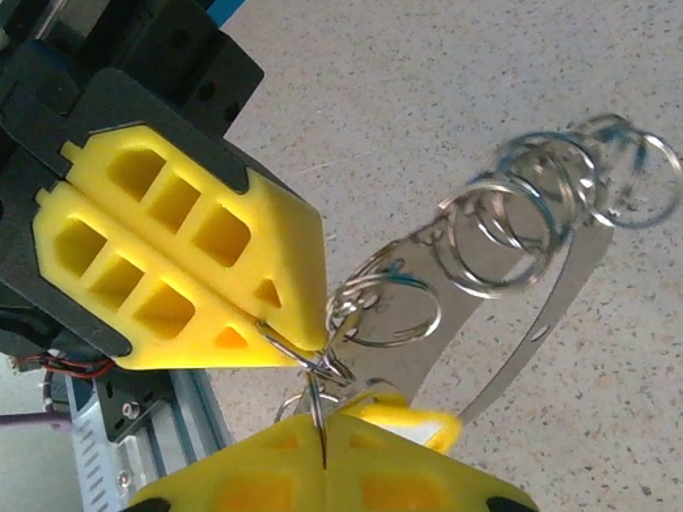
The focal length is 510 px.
### So how far away from us is the spot at (220, 106) in this picture? Roughly is fine.
The depth is 16 centimetres.

### How much distance separates the camera from the spot at (525, 352)? Roughly is fine.
Roughly 27 centimetres.

### Which is nearest the camera out of the spot at (126, 148) and the spot at (270, 146)?
The spot at (126, 148) is the nearer one.

### which is deeper the spot at (97, 500) or the spot at (486, 397)
The spot at (97, 500), it's more distant.

### Give the depth of the spot at (459, 506) relative to the camera. Roughly is fine.
Roughly 6 centimetres from the viewpoint.

### Estimate the real-world distance between the spot at (525, 352) and the spot at (459, 506). Roughly is fine.
About 22 centimetres.

